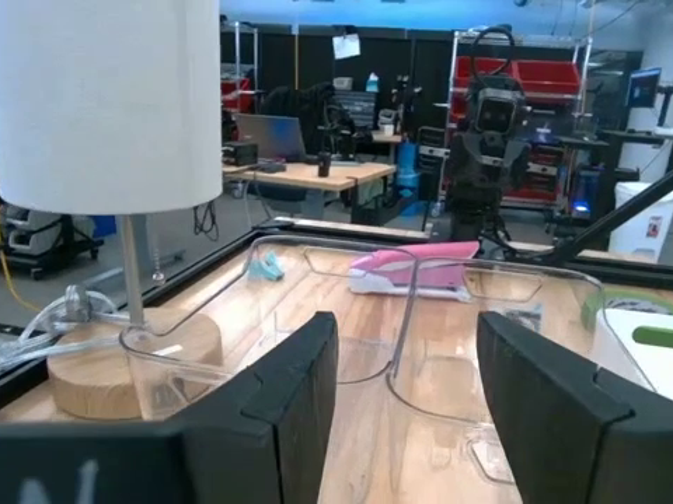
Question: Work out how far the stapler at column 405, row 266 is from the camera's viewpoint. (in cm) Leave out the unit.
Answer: 63.6

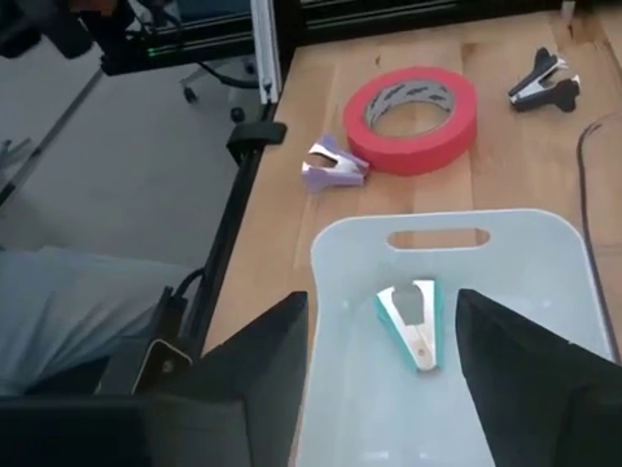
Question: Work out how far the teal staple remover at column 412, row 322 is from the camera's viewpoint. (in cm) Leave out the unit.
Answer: 25.5

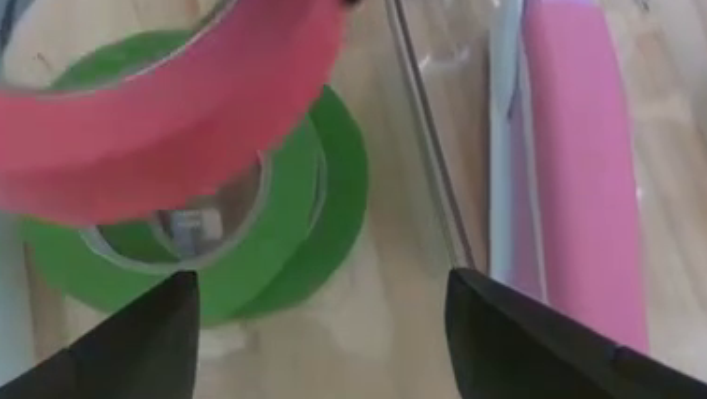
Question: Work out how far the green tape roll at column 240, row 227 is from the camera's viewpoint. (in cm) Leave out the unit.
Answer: 25.2

